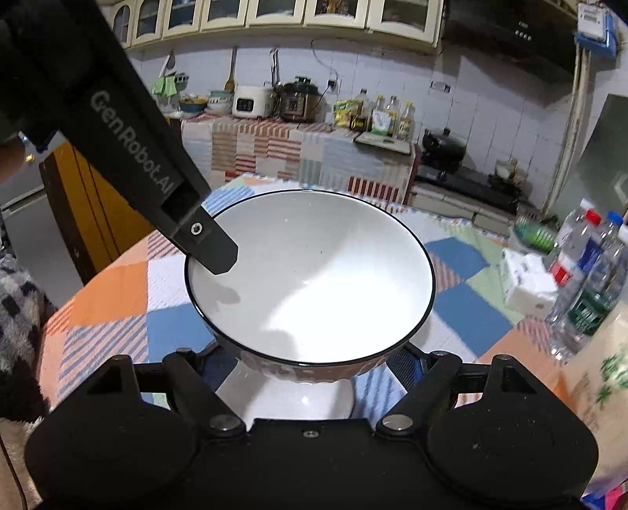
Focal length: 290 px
Query: What's the range from the camera to the point at 251,321? No need to be exact.
Result: 143 millimeters
Query: Which is further into the scene, the point at 342,502 or the point at 225,87?
Result: the point at 225,87
Query: Work out how far the point at 554,265 is from the camera's viewpoint. No need to be exact.
Result: 402 millimeters
Query: Which would the camera see as farther away: the point at 482,309 or the point at 380,295?
Result: the point at 482,309
Query: How far is the point at 438,173 from me, looking through this camera? No need to be exact.
Result: 1302 millimeters
